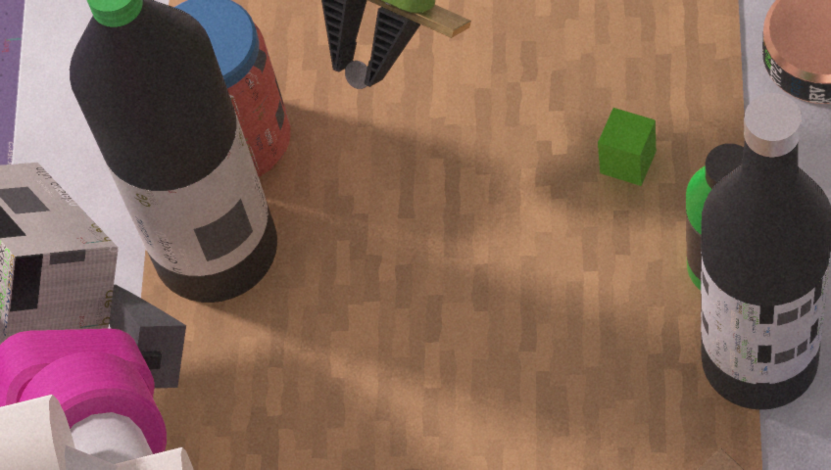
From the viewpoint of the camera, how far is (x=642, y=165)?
4.951ft

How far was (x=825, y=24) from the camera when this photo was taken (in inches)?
60.41

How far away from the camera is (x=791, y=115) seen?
1193 millimetres

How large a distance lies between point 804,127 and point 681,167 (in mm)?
90

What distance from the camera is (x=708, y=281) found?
52.38 inches

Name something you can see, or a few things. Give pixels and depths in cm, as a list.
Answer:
- bottle [764, 265]: 127.1 cm
- coin [356, 73]: 147.6 cm

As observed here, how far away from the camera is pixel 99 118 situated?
1.324 meters

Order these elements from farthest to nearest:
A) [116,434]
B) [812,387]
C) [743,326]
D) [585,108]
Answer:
1. [585,108]
2. [812,387]
3. [743,326]
4. [116,434]

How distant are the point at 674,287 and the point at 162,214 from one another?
1.131 ft

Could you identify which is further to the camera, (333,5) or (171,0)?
(171,0)

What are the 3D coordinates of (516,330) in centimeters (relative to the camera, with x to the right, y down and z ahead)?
(6.8, 6.4, 148.6)

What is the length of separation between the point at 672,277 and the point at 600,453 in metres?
0.136

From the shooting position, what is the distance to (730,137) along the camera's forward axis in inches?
60.53

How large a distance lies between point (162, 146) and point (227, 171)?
2.89 inches

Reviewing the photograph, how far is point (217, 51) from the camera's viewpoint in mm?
1461

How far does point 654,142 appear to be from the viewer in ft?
4.994

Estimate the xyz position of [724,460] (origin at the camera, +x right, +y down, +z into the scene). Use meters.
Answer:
(0.194, 0.142, 1.398)

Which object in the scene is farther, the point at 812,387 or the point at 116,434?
the point at 812,387
